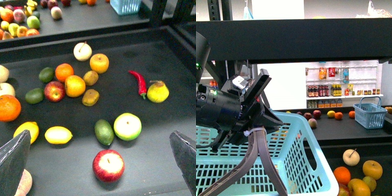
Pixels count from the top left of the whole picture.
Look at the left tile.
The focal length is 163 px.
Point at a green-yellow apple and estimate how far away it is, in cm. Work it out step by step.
Position in the image: (127, 127)
Opposite edges: (114, 120), (140, 133)
Apparent size = √((140 − 114)² + (133 − 120)²) = 29 px
Real size ≈ 8.4 cm
Distance from the camera = focal length × real size ÷ apparent size = 163 × 8.4 ÷ 29 = 47.2 cm
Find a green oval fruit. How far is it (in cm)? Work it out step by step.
Position in the image: (104, 131)
Opposite edges: (98, 120), (109, 145)
Apparent size = √((109 − 98)² + (145 − 120)²) = 27 px
Real size ≈ 8.8 cm
Distance from the camera = focal length × real size ÷ apparent size = 163 × 8.8 ÷ 27 = 53.1 cm
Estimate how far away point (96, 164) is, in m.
0.415
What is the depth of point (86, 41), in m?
0.809
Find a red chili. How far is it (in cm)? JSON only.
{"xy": [142, 85], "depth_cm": 63.6}
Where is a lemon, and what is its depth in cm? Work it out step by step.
Position in the image: (58, 135)
Opposite edges: (44, 135), (72, 135)
Apparent size = 72 − 44 = 28 px
Real size ≈ 8.7 cm
Distance from the camera = focal length × real size ÷ apparent size = 163 × 8.7 ÷ 28 = 50.6 cm
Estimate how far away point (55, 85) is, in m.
0.618
